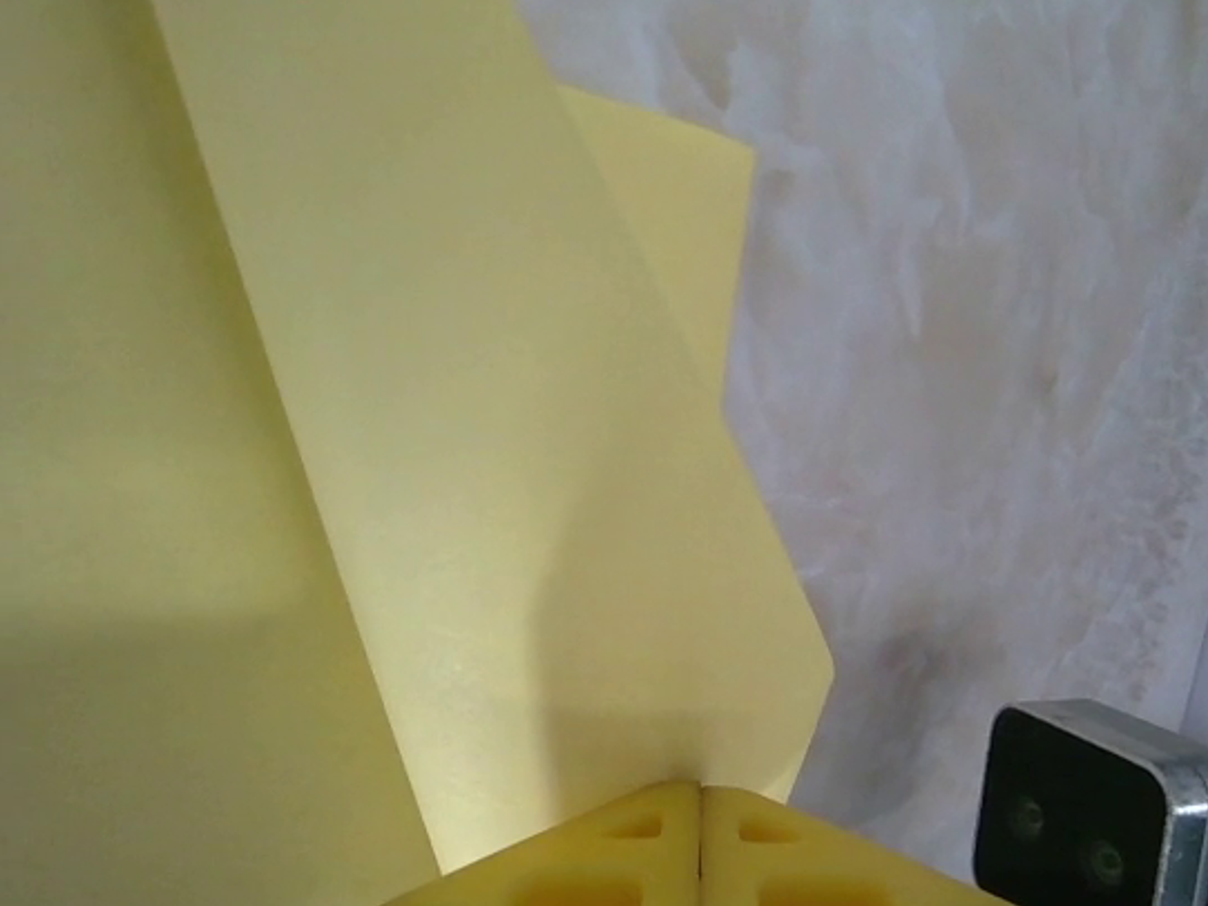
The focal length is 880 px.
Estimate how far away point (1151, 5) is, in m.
0.234
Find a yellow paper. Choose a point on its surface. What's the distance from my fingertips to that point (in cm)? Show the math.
Where the fingertips would meet: at (700, 832), depth ≈ 9.4 cm
Yellow paper: at (586, 621), depth ≈ 8.8 cm
Ahead = object depth - fingertip depth = 8.8 - 9.4 = -0.6 cm
Right of the fingertips ≈ -1.1 cm
Down from the fingertips ≈ -2.3 cm
Straight-line distance = √(ahead² + right² + down²) = √((-0.6)² + (-1.1)² + (-2.3)²) = 2.6 cm
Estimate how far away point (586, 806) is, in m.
0.093
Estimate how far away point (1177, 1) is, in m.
0.249
